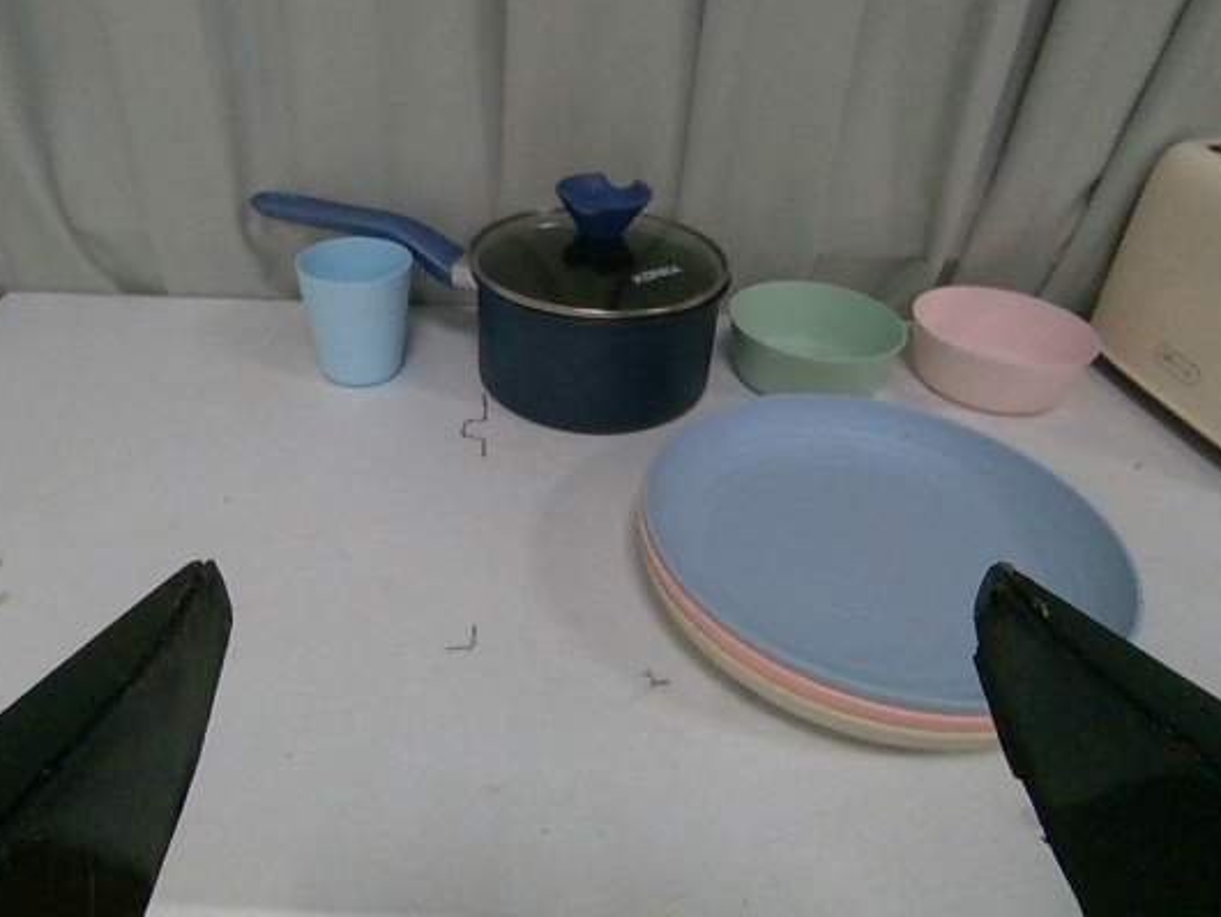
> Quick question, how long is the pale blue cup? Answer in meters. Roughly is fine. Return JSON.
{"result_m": 0.10}
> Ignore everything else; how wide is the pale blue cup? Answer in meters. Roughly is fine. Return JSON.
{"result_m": 0.06}
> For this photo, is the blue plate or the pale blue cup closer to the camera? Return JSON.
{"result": "blue plate"}
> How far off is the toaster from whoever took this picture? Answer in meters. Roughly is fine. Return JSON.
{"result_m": 0.60}
